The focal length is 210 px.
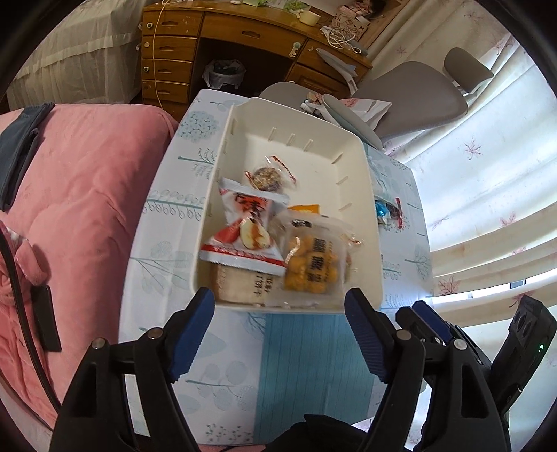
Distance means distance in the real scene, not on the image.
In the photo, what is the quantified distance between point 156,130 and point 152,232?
0.365 meters

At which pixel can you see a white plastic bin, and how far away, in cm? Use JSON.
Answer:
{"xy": [362, 195], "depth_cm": 34.6}

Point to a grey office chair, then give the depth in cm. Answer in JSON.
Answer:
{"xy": [418, 94], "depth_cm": 51.2}

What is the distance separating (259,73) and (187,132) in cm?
125.1

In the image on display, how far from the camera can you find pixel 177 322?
0.082 metres

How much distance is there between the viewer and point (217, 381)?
0.780ft

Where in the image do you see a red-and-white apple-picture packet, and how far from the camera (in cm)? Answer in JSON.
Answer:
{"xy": [244, 236], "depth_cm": 22.6}

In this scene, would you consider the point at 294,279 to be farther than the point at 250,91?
No

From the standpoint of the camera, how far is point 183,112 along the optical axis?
111.1 cm

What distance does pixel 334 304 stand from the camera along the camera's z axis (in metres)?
0.277

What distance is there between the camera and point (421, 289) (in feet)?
1.443

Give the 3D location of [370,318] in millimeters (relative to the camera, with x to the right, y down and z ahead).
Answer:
(42, 38, 86)

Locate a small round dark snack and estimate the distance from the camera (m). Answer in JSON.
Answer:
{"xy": [267, 179], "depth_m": 0.328}

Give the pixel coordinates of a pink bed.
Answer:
[77,195]

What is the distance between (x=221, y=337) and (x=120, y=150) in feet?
1.592

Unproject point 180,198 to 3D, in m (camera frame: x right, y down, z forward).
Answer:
(-0.149, -0.057, 0.301)

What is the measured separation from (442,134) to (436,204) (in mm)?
217

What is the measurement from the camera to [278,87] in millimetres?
799

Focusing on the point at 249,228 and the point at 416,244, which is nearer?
the point at 249,228

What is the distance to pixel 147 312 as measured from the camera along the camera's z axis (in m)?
0.236

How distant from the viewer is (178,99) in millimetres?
1008
